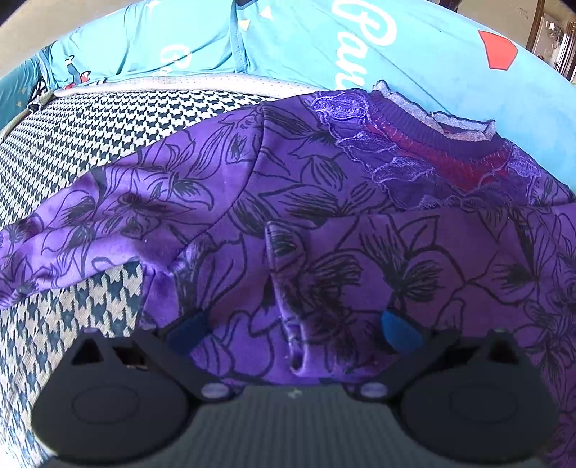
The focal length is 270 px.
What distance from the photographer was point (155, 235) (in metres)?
0.156

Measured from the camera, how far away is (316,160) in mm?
216

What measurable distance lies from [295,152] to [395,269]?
0.133 meters

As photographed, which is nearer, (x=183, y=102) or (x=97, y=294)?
(x=97, y=294)

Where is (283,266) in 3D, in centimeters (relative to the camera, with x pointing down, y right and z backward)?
(1.1, -0.6, -15.6)

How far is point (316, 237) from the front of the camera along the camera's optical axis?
164mm

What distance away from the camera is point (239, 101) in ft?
0.960

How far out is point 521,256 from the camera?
0.157 m

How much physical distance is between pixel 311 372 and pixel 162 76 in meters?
0.468

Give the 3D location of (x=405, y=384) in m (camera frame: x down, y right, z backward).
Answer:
(0.036, 0.030, -0.061)

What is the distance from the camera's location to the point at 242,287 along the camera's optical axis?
16.1 centimetres

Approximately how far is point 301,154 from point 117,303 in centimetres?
19.0

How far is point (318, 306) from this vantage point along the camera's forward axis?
0.466ft

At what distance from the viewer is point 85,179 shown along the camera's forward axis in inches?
7.87

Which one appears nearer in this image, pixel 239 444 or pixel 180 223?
pixel 239 444

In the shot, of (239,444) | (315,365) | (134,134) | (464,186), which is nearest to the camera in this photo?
(239,444)

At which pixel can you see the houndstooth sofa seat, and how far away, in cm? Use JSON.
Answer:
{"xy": [90, 119], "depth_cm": 30.1}

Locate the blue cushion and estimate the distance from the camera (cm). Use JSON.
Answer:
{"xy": [414, 54], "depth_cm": 23.2}

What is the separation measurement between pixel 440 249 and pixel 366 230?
0.053 meters
